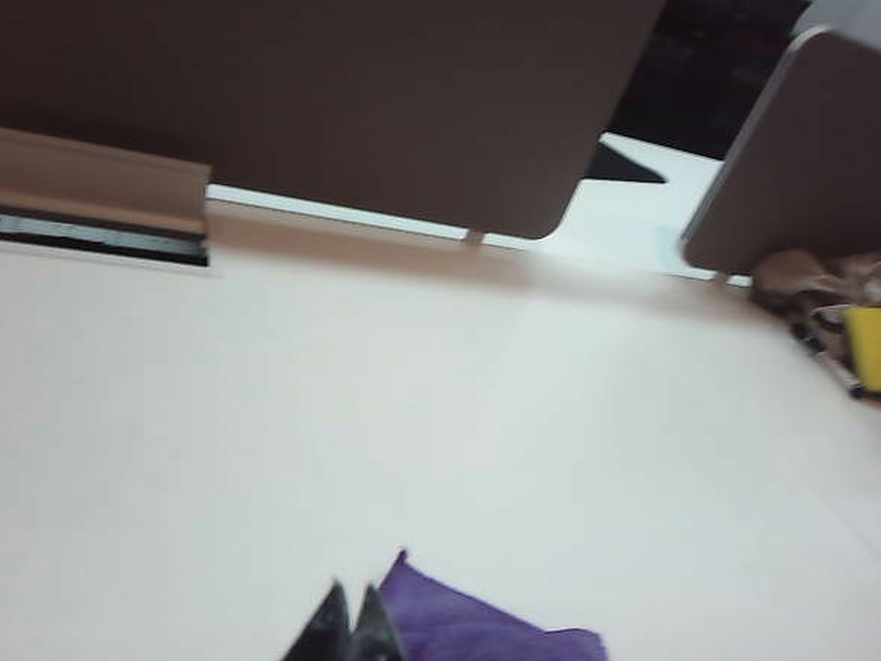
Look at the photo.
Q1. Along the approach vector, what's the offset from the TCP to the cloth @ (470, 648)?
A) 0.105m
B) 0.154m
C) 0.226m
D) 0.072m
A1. B)

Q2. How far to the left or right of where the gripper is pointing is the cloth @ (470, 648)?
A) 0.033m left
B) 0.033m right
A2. B)

